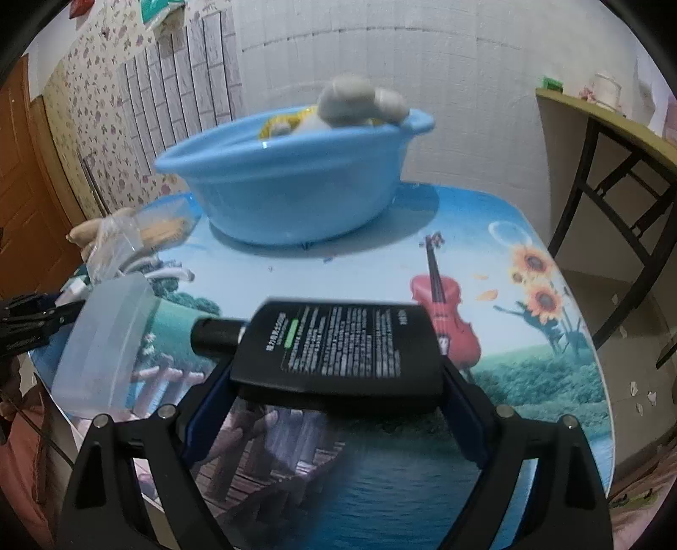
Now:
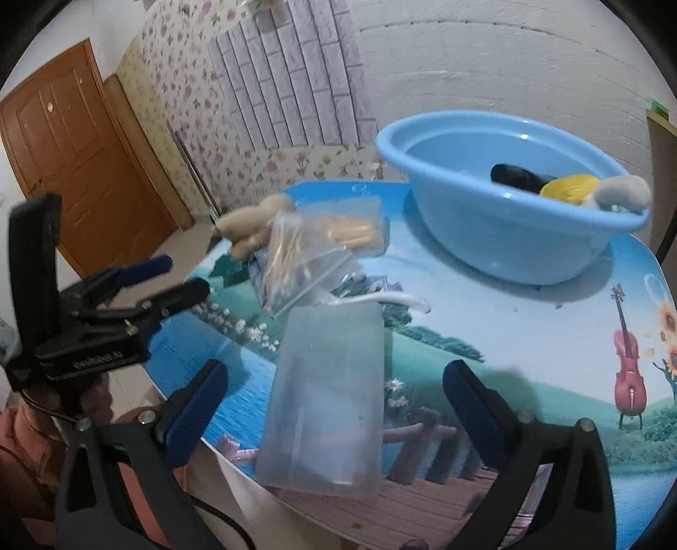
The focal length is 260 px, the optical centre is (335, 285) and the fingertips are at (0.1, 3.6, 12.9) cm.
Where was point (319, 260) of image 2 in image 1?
[117, 249]
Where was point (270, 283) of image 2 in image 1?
[90, 270]
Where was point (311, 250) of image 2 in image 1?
[115, 242]
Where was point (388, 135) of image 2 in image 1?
[180, 147]
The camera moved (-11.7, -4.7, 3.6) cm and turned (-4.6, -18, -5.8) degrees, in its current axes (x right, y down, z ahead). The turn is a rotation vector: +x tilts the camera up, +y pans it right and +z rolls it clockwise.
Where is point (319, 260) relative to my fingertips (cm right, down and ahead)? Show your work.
In image 1: (117, 249)
Lens distortion: too large to triangulate
Estimated depth ≈ 18.0 cm
Right of the camera = (x - centre x) × depth / focal length = (319 - 335) × 18.0 / 260 = -1.1 cm
Down from the camera = (y - centre y) × depth / focal length = (260 - 285) × 18.0 / 260 = -1.7 cm
From the fingertips = (right, down, depth) - fingertips = (-1.1, -1.7, 18.0) - (0.1, 3.6, 12.9) = (-1.2, -5.3, 5.1) cm
Between the fingers? no
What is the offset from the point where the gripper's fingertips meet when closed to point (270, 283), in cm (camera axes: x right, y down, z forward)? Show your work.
In image 1: (90, 270)
Lens distortion: too large to triangulate
Estimated depth ≈ 18.1 cm
Right of the camera ≈ -4.7 cm
Down from the camera ≈ -0.2 cm
From the fingertips = (right, down, depth) - fingertips = (-4.7, -0.2, 18.1) - (0.1, 3.6, 12.9) = (-4.8, -3.8, 5.2) cm
Between the fingers? no
